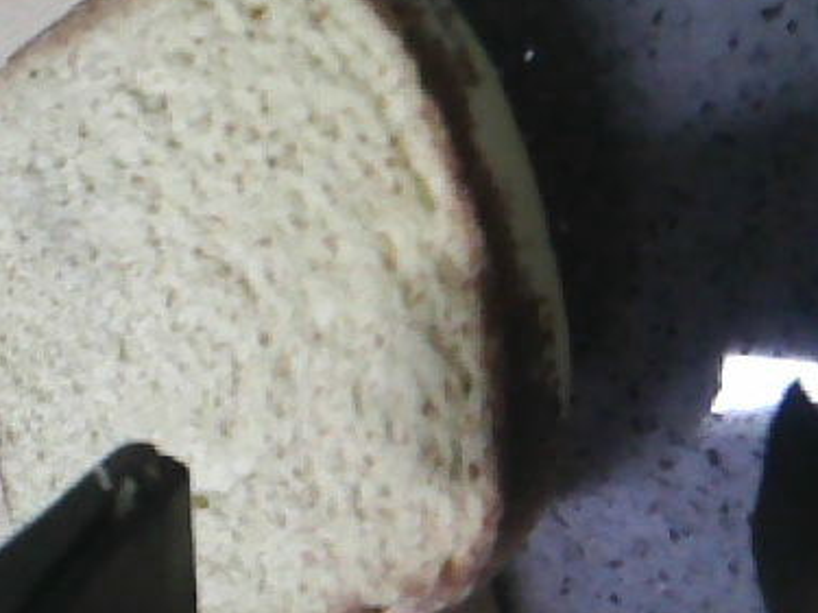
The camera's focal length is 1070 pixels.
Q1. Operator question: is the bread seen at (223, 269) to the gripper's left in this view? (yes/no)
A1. yes

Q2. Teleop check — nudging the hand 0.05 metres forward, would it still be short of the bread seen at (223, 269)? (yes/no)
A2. yes

